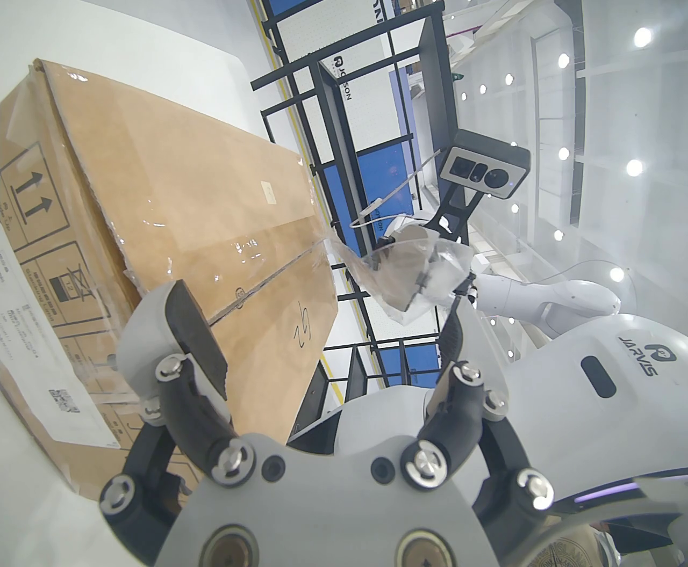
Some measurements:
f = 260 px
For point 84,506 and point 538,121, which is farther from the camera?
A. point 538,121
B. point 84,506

A.

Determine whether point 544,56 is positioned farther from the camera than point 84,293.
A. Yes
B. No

A.

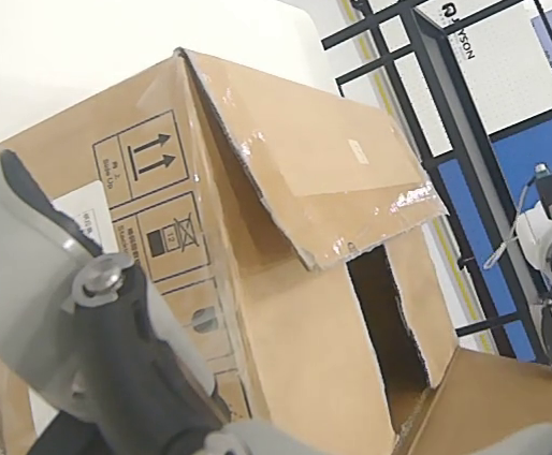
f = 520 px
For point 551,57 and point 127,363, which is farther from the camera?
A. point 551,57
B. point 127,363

A.

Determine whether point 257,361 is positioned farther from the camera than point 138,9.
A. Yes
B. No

B.

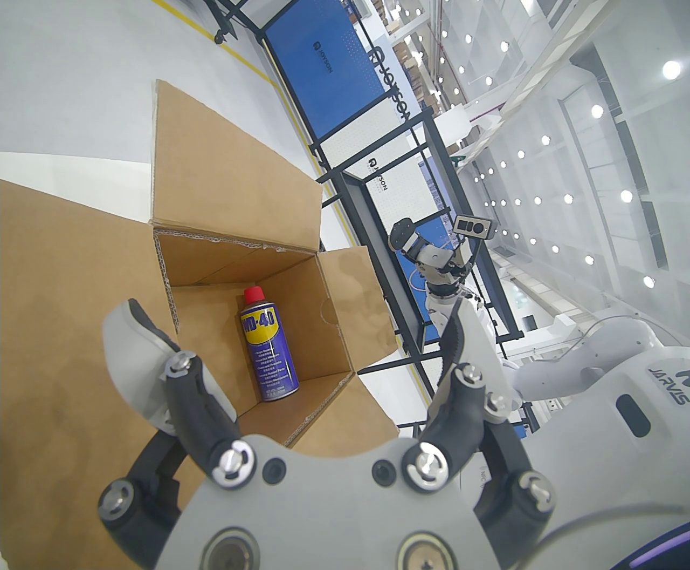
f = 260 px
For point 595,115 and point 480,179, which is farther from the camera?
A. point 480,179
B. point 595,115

A.

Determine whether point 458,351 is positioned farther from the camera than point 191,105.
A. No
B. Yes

A.

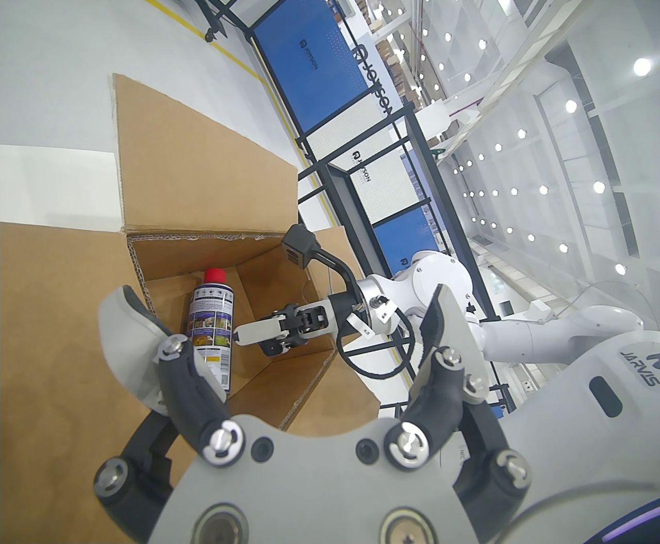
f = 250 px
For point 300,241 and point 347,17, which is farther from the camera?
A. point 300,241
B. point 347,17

B.

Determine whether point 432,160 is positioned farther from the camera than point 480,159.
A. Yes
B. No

B.

